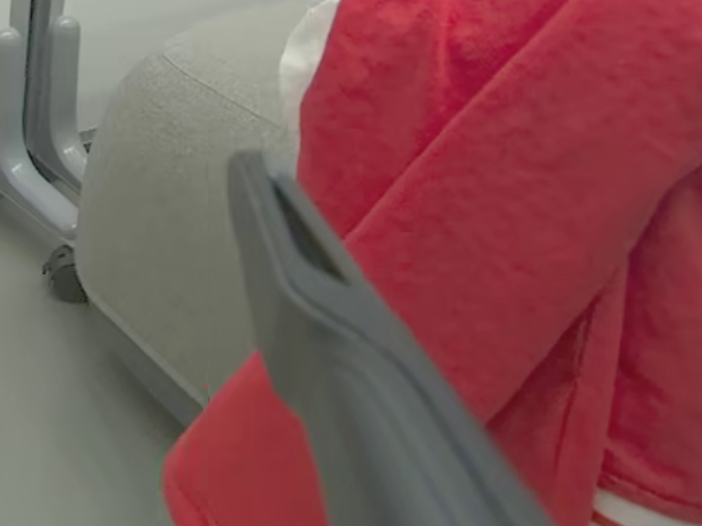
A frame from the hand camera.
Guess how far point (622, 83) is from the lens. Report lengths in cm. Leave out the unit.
21.1
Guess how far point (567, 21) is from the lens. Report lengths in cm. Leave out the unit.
21.2
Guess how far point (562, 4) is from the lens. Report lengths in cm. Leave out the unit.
21.9
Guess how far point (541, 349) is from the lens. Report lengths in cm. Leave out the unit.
24.3
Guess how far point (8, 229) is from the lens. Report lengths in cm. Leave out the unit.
85.2
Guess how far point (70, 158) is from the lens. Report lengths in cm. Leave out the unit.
87.2
